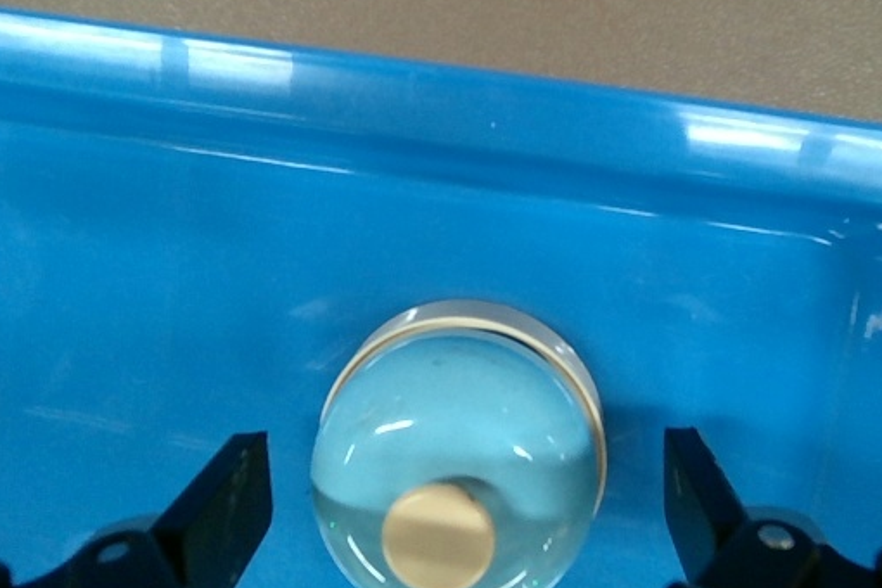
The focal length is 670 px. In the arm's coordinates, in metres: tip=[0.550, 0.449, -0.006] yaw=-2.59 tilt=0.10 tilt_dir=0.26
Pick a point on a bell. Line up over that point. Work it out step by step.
Bell: at (459, 448)
Where the gripper would land: (466, 441)
Error right in the picture ≈ 0.005 m
Error up in the picture ≈ 0.017 m
Picture right, in the arm's axes = (cos(yaw), sin(yaw)) = (cos(-2.59), sin(-2.59)) = (-0.852, -0.524)
Picture up, in the arm's axes = (-sin(yaw), cos(yaw)) = (0.524, -0.852)
Move = error right × picture right + error up × picture up = 0.005 × (-0.852, -0.524) + 0.017 × (0.524, -0.852) = (0.005, -0.017) m
Target = tip + move = (0.550, 0.449) + (0.005, -0.017) = (0.555, 0.432) m
Distance to move = √(0.005² + (-0.017)²) = 0.018 m
Lined up before moving (within 0.02 m)? 0.018 < 0.02, so yes
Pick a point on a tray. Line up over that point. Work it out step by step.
Tray: at (472, 109)
Where the gripper would land: (466, 441)
Error right in the picture ≈ 0.009 m
Error up in the picture ≈ 0.079 m
Picture right, in the arm's axes = (cos(yaw), sin(yaw)) = (cos(-2.59), sin(-2.59)) = (-0.852, -0.524)
Picture up, in the arm's axes = (-sin(yaw), cos(yaw)) = (0.524, -0.852)
Move = error right × picture right + error up × picture up = 0.009 × (-0.852, -0.524) + 0.079 × (0.524, -0.852) = (0.034, -0.072) m
Target = tip + move = (0.550, 0.449) + (0.034, -0.072) = (0.584, 0.377) m
Distance to move = √(0.034² + (-0.072)²) = 0.080 m
Lined up before moving (within 0.02 m)? 0.080 ≥ 0.02, so no
